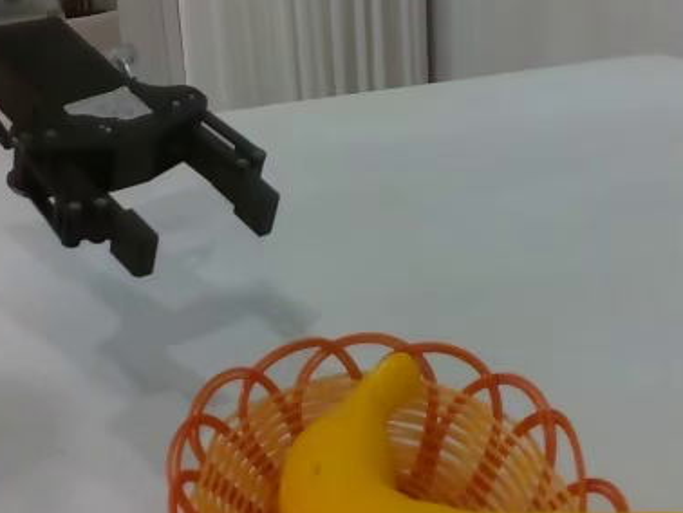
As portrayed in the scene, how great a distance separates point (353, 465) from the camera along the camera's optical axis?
311mm

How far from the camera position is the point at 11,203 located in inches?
26.21

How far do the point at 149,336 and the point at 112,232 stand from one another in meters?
0.10

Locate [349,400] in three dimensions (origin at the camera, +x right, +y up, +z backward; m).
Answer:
(0.003, -0.048, -0.364)

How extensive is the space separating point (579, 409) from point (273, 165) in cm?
32.5

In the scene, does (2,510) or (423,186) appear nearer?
(2,510)

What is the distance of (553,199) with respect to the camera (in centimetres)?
62.2

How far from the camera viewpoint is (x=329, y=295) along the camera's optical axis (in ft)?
1.73

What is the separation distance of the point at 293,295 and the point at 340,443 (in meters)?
0.21

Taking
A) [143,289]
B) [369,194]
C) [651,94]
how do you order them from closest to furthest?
[143,289] → [369,194] → [651,94]

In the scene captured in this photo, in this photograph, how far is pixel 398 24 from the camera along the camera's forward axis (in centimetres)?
185.4

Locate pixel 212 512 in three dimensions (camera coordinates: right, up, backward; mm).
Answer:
(-39, -78, -333)

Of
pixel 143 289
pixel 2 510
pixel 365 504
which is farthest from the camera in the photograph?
pixel 143 289

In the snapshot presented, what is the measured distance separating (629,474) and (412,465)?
0.08m

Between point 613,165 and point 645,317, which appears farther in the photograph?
point 613,165

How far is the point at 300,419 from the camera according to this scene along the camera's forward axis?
382 millimetres

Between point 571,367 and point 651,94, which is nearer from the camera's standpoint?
point 571,367

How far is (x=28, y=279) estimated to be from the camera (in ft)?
1.85

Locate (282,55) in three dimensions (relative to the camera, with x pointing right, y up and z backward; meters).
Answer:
(-0.101, 0.345, -1.871)

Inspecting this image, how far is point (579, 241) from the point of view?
22.41 inches

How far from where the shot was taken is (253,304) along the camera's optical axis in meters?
0.52

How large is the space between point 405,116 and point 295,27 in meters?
1.11

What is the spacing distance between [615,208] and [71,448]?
0.33m
